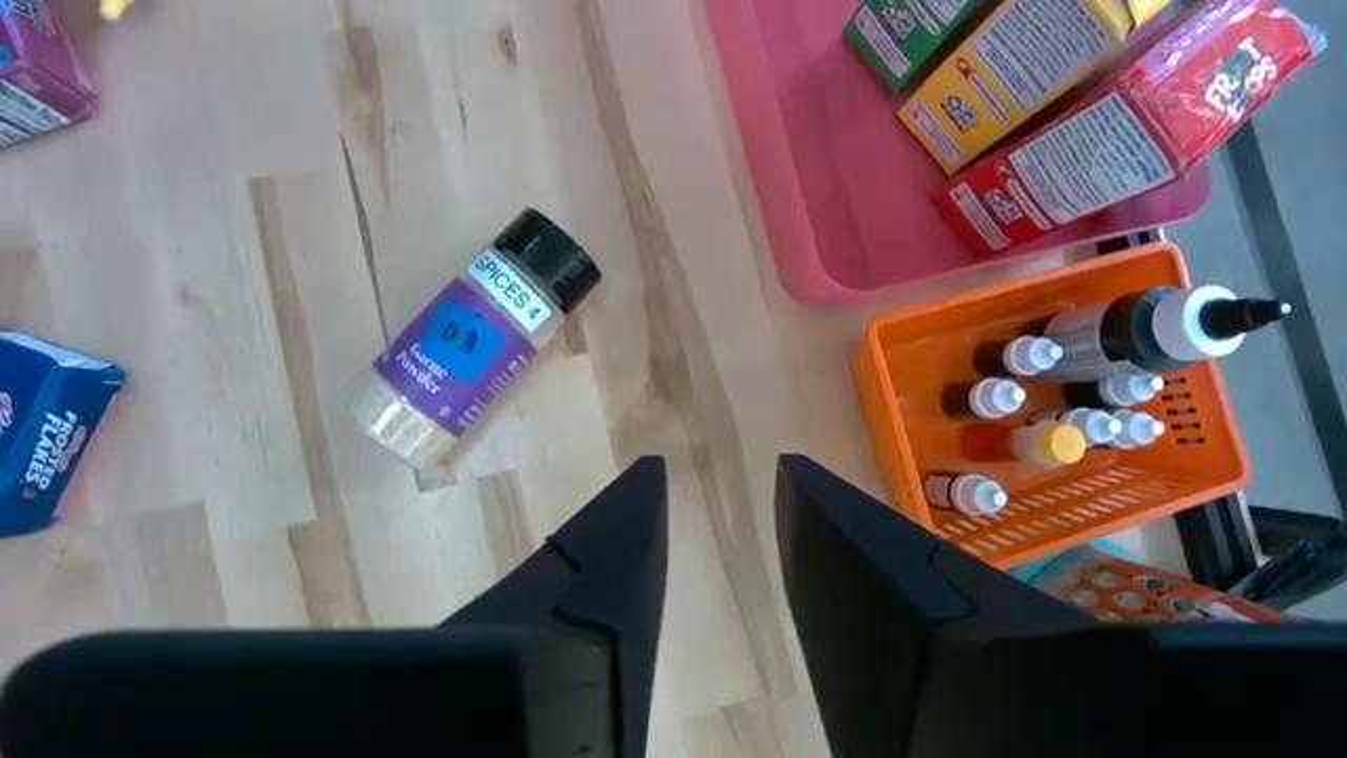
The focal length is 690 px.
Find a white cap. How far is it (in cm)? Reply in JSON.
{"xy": [1036, 354], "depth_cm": 30.0}
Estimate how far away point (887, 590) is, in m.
0.066
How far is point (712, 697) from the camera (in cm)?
31.2
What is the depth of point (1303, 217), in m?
1.388
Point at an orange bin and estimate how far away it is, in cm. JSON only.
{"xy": [1082, 502], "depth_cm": 31.0}
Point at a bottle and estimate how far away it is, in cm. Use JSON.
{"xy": [478, 333], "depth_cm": 26.8}
